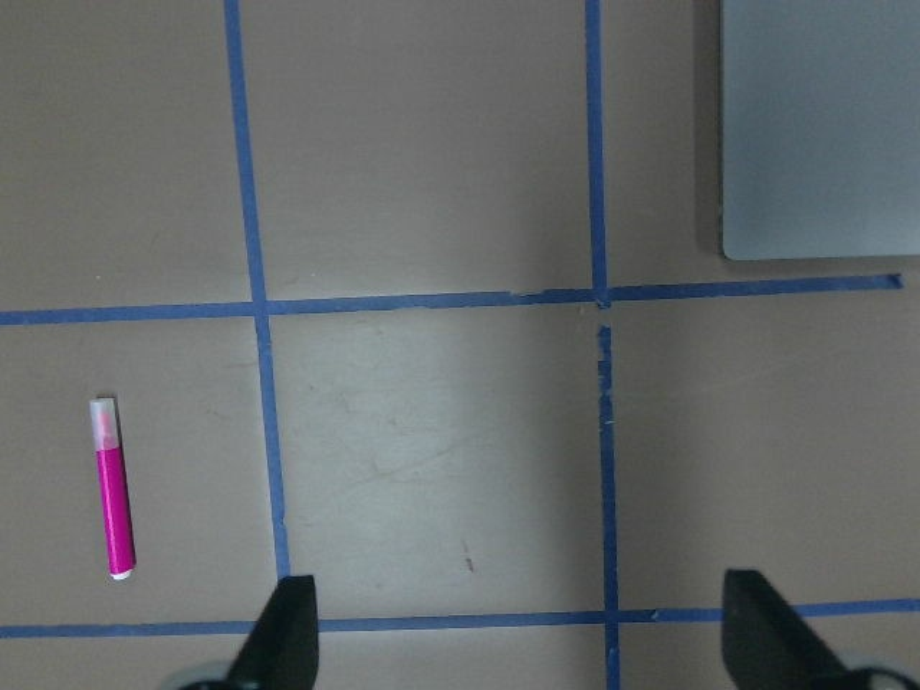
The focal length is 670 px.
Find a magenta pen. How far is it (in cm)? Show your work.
Location: (112, 485)
Opposite edges: (102, 398), (124, 578)
Apparent span = √((124 − 102)² + (578 − 398)²) = 181 px
Real span ≈ 13.4 cm
Distance = focal length × real span ÷ apparent span = 670 × 13.4 ÷ 181 = 49.6 cm
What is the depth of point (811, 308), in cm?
46.1
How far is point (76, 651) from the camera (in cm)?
51.0
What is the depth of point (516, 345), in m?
0.471
